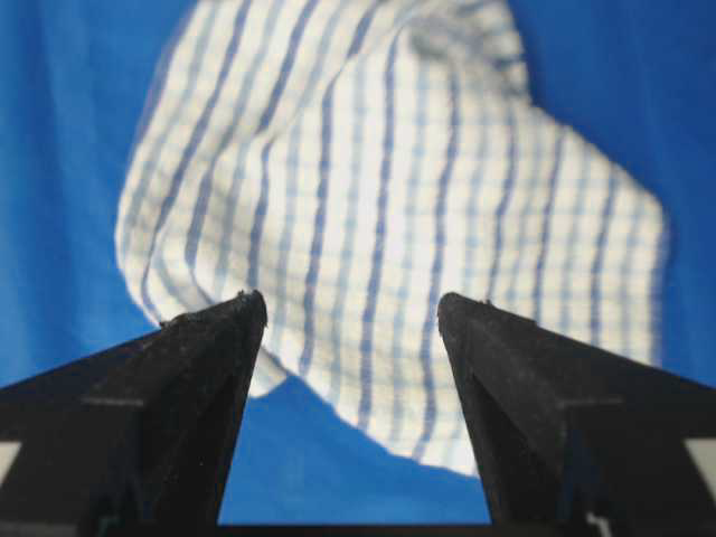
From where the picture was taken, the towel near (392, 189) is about 0.32 metres away.
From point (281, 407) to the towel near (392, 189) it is 0.11 metres.
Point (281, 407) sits 0.31 metres from the camera.
